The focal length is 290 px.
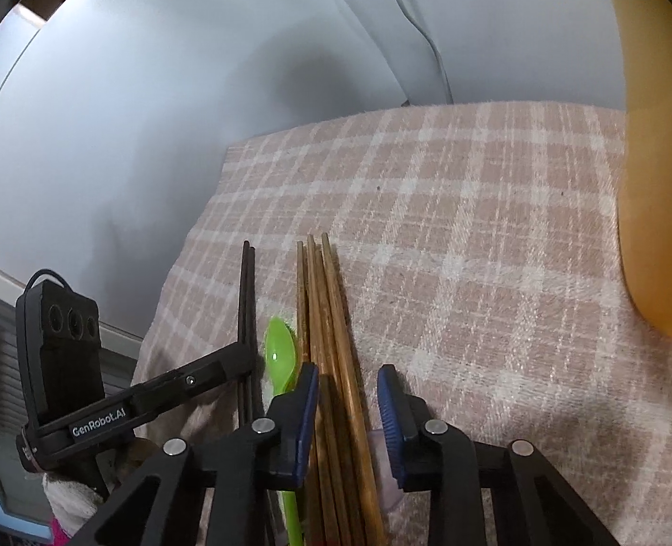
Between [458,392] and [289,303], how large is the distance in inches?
4.42

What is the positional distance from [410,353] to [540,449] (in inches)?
2.85

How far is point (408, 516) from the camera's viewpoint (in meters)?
0.088

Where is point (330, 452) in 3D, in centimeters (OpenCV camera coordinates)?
(-0.3, 7.7, 10.9)

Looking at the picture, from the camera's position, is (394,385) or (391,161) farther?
(391,161)

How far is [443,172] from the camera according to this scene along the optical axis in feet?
0.523

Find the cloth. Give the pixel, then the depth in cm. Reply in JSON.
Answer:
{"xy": [482, 228], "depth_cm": 13.1}

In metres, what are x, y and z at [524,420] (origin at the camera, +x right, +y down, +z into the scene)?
(0.073, 0.056, 0.085)

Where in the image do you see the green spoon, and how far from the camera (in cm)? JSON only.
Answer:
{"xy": [279, 351], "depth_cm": 15.8}

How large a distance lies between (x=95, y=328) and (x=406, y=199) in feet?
0.799

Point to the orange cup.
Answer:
(668, 153)

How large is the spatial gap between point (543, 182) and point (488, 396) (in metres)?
0.111

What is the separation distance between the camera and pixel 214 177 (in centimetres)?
36.7

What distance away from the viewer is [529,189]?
124mm

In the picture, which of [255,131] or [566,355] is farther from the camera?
[255,131]

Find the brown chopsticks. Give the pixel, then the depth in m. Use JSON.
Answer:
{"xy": [327, 325], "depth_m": 0.145}

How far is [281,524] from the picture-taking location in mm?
110

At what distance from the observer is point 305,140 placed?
10.38 inches

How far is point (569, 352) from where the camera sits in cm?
8.5

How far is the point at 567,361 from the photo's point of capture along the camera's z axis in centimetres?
8.4

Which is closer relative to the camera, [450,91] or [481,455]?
[481,455]
